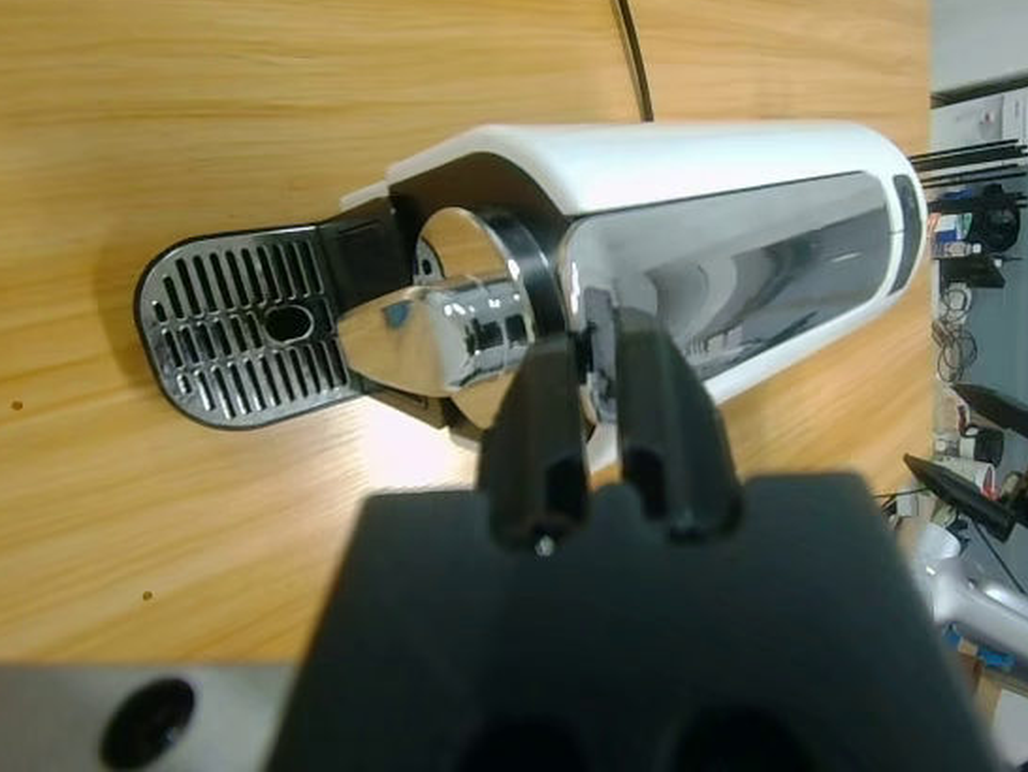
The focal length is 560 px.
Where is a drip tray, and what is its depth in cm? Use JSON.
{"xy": [234, 309], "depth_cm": 23.9}
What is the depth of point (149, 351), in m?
0.221
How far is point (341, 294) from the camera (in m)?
0.261
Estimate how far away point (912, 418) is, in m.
0.909
